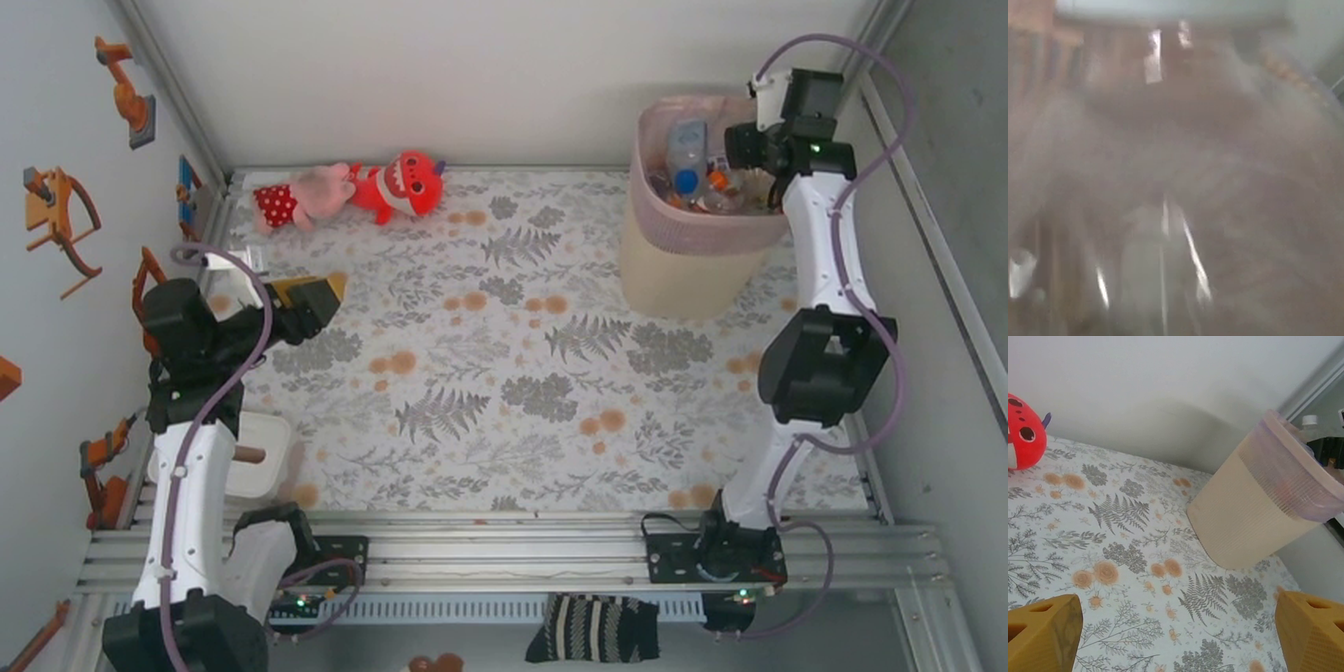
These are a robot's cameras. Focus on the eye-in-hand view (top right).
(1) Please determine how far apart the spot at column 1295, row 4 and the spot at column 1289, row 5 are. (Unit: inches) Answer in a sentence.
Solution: The distance of the spot at column 1295, row 4 from the spot at column 1289, row 5 is about 0.2 inches.
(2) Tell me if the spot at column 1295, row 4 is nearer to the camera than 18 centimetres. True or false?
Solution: false
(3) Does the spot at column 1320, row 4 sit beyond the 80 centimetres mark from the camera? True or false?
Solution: false
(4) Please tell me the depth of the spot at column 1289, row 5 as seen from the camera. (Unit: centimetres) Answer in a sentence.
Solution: The range from the camera to the spot at column 1289, row 5 is 39.0 centimetres.
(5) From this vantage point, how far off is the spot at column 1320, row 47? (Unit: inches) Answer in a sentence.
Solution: The range from the camera to the spot at column 1320, row 47 is 17.2 inches.
